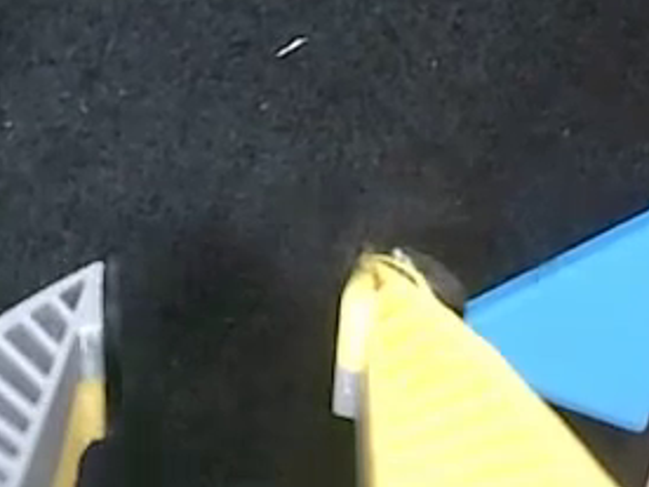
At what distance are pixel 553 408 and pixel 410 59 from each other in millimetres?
51

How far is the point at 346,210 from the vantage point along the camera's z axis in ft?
0.486

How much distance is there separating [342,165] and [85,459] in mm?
52

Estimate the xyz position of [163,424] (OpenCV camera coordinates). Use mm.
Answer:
(-21, 24, 144)

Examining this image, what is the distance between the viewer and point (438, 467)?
0.311ft

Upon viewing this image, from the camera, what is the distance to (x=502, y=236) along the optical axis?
15.3 centimetres

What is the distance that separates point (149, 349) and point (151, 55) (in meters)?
0.039

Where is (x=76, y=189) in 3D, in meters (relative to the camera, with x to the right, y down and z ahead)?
(-0.033, -0.007, 0.139)

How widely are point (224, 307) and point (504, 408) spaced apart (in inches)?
2.02

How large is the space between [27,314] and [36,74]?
1.38 inches

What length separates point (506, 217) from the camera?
0.153 m

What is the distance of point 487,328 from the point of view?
14.8 centimetres

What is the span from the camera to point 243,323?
145 millimetres

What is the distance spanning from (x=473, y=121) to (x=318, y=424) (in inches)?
1.84

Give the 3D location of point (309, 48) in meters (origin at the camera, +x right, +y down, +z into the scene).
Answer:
(-0.002, -0.027, 0.146)

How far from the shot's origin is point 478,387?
0.107 metres

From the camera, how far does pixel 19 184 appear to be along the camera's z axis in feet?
0.452

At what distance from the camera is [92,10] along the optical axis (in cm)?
13.9
